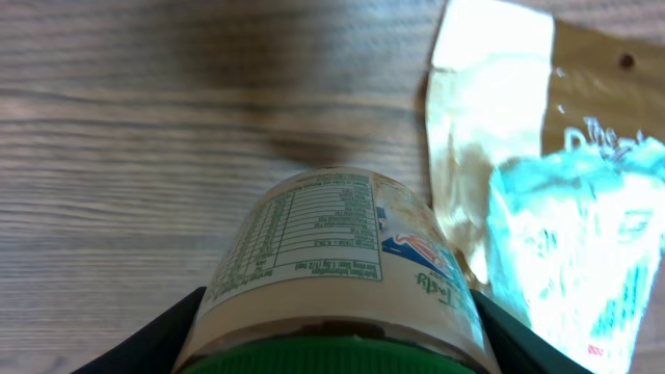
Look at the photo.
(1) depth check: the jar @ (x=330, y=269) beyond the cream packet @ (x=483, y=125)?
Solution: no
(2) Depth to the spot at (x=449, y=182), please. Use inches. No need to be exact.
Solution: 5 inches
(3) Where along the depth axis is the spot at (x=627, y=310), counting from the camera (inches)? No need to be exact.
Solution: 5 inches
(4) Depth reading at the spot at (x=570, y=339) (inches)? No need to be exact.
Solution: 5 inches
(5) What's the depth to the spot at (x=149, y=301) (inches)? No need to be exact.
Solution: 7 inches
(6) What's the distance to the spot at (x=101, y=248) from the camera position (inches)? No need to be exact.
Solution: 7 inches
